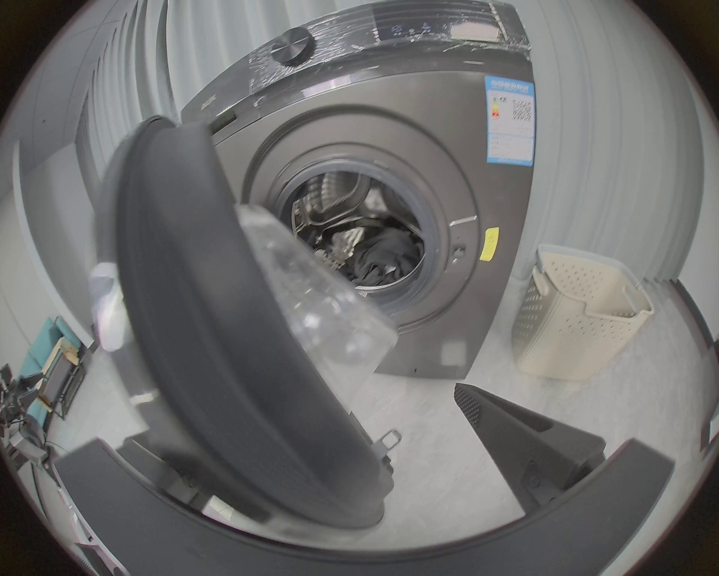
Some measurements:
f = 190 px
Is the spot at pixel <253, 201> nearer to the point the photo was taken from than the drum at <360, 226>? Yes.
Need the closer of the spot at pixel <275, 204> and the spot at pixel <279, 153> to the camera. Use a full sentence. Comparing how far the spot at pixel <275, 204> and the spot at pixel <279, 153> are from the camera, the nearer is the spot at pixel <279, 153>.
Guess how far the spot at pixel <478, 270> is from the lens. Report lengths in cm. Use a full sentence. The spot at pixel <478, 270> is at a depth of 29.7 centimetres.
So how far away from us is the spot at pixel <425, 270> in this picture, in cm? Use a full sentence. The z-distance from the camera to the spot at pixel <425, 270> is 33.0 centimetres.
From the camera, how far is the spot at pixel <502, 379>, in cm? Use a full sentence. The range from the camera to the spot at pixel <502, 379> is 51.0 centimetres.
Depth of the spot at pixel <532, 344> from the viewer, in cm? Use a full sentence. The camera is separated from the spot at pixel <532, 344> by 42.9 centimetres.
